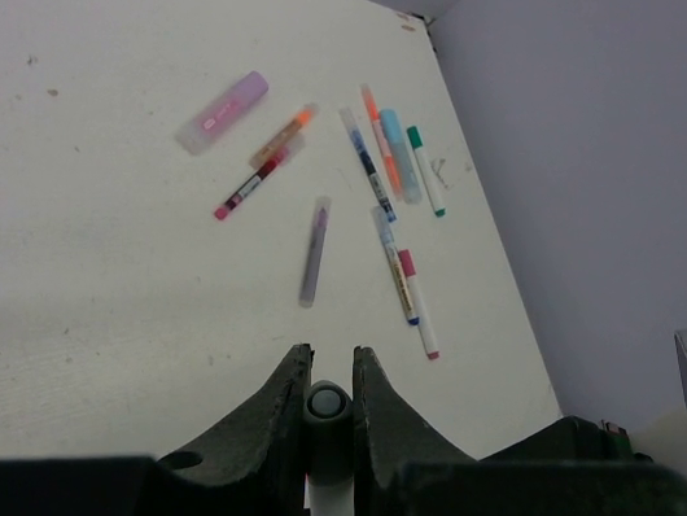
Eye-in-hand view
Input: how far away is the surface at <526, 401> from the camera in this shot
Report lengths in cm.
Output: Roughly 62.0 centimetres from the viewpoint.
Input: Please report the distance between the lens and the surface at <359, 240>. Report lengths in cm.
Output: 53.3 centimetres or so.
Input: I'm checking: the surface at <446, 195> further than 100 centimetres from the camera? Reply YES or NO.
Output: NO
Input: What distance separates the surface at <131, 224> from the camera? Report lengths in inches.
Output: It's about 15.4 inches away.
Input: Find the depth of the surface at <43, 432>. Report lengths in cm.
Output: The surface at <43, 432> sits about 31.1 centimetres away.
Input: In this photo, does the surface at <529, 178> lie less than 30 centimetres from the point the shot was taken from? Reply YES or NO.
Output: NO
